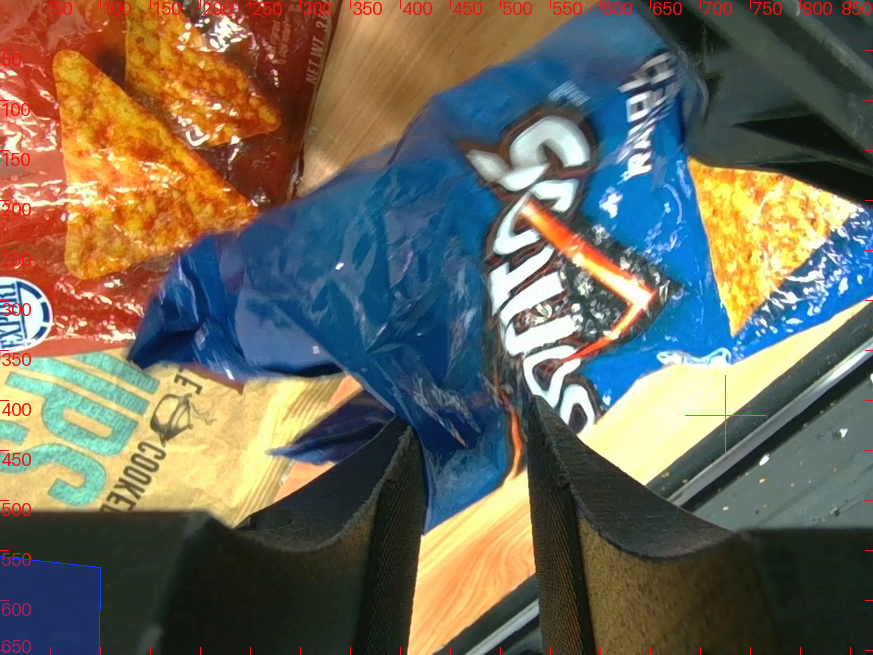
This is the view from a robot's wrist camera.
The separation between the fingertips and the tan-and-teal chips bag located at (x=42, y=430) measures 22.1 centimetres.
